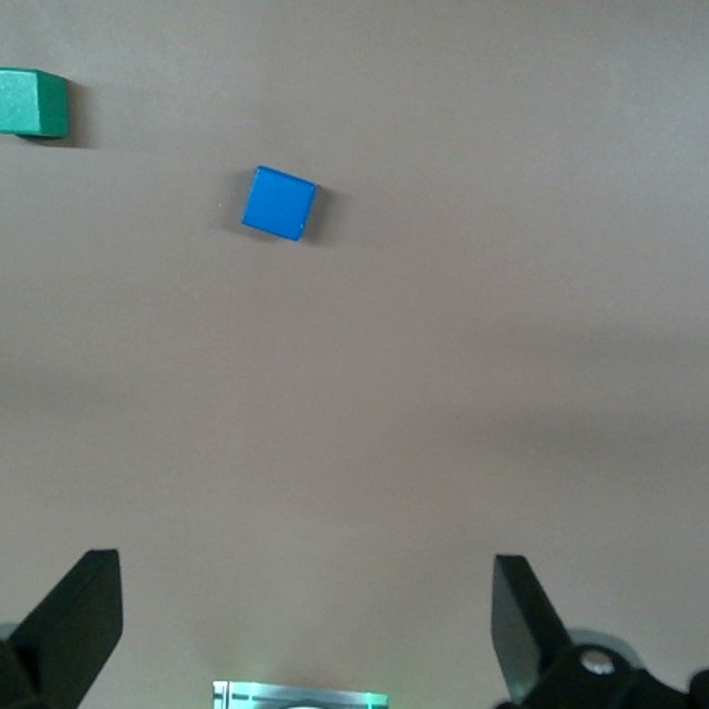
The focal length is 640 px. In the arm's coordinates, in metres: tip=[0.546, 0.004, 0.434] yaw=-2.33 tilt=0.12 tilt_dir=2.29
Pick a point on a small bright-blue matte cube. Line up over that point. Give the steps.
Small bright-blue matte cube: at (280, 197)
Going straight down, the gripper lands at: (344, 294)
Offset right in the image ≈ -0.049 m
Offset up in the image ≈ 0.090 m
Image right, in the arm's axes = (cos(yaw), sin(yaw)) = (cos(-2.33), sin(-2.33)) = (-0.688, -0.725)
Image up, in the arm's axes = (-sin(yaw), cos(yaw)) = (0.725, -0.688)
Move = offset right * image right + offset up * image up = -0.049 * (-0.688, -0.725) + 0.090 * (0.725, -0.688) = (0.099, -0.026) m
Target = tip + move = (0.546, 0.004) + (0.099, -0.026) = (0.645, -0.022) m
Distance to move = sqrt(0.099^2 + (-0.026)^2) = 0.102 m
Lined up already (within 0.02 m)? 0.102 >= 0.02, so no
